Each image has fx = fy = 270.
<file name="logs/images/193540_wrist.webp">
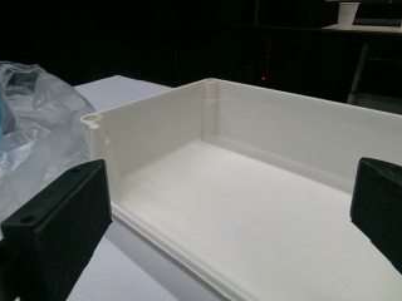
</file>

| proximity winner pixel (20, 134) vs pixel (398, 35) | pixel (20, 134) |
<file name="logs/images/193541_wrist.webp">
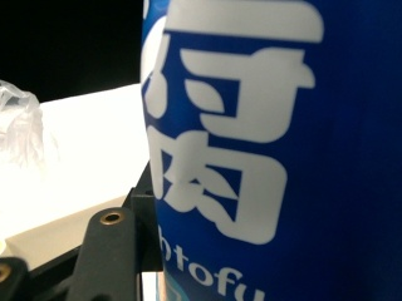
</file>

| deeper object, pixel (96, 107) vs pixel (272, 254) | pixel (96, 107) |
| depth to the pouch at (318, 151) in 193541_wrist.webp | 0.044 m |
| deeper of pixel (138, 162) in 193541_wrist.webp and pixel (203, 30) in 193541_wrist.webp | pixel (138, 162) in 193541_wrist.webp |
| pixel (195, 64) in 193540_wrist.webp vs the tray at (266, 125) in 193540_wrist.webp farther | pixel (195, 64) in 193540_wrist.webp |
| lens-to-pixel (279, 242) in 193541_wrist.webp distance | 0.054 m |
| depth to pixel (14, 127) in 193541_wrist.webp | 0.290 m |
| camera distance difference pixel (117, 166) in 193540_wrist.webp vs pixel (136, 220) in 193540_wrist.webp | 0.073 m |
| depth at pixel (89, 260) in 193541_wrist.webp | 0.062 m |
